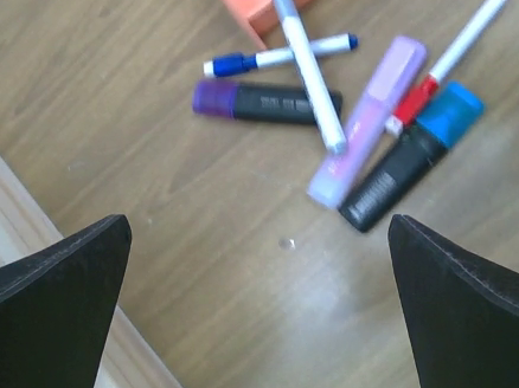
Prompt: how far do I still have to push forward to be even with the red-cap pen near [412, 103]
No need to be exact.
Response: approximately 5 in

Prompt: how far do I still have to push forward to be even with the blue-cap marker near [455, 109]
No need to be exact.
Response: approximately 5 in

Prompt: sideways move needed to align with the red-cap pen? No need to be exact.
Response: 4 in to the right

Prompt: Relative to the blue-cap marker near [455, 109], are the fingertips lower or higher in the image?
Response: lower

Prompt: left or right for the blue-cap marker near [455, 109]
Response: right

